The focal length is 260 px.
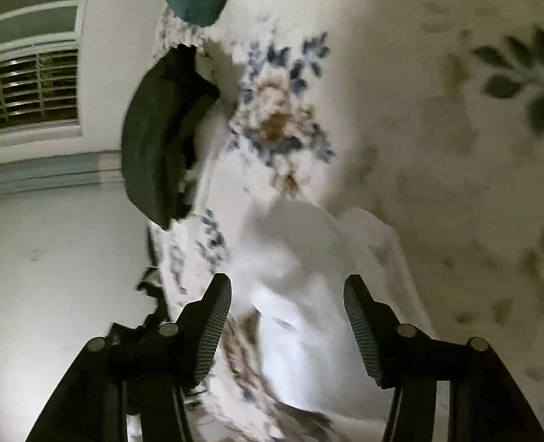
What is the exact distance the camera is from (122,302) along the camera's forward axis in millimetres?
1747

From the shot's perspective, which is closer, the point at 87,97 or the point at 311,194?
the point at 311,194

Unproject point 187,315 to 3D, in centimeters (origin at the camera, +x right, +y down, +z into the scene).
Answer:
(-3.1, 3.5, 8.8)

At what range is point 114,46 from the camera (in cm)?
110.8

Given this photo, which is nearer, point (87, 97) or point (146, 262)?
point (87, 97)

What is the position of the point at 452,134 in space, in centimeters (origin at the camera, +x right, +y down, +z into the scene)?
(11.5, -5.4, 12.9)

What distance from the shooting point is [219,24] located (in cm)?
38.2

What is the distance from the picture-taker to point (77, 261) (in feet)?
5.520

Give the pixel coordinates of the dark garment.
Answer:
(158, 137)

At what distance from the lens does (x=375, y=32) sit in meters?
0.157

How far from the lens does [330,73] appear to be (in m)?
0.204

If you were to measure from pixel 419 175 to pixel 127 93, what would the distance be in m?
1.952

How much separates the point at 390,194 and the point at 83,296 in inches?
87.07

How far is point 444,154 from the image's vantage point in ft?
0.450

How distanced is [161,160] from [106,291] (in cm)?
189.0

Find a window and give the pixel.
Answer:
[23,66]

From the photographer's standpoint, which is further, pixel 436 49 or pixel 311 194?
pixel 311 194

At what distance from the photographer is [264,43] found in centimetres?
27.8

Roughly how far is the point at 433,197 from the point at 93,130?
7.382 feet
